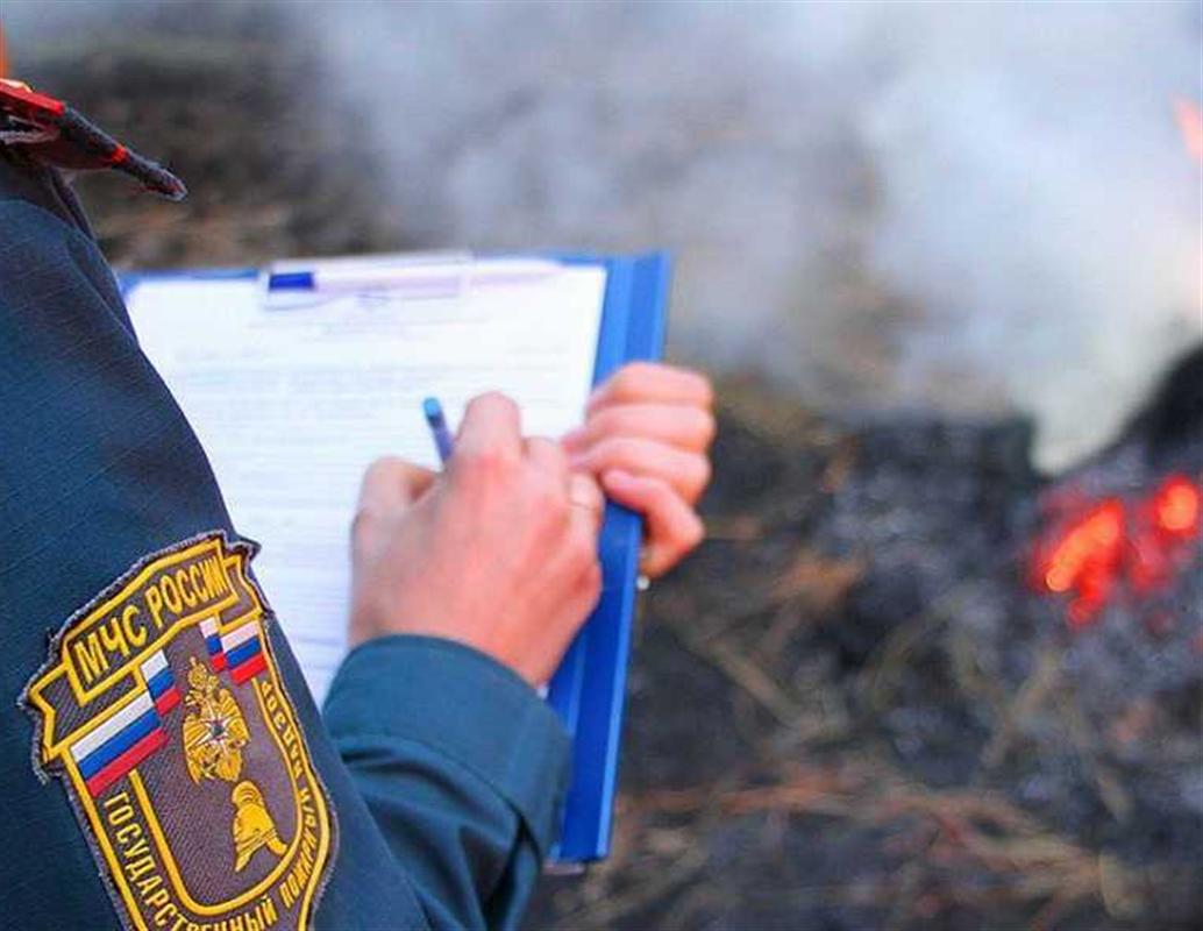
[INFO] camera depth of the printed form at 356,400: 943 mm
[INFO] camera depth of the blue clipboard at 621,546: 895 mm
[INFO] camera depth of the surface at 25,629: 618 mm
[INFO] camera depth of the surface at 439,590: 833 mm
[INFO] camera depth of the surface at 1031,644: 1304 mm
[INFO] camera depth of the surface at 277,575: 896 mm
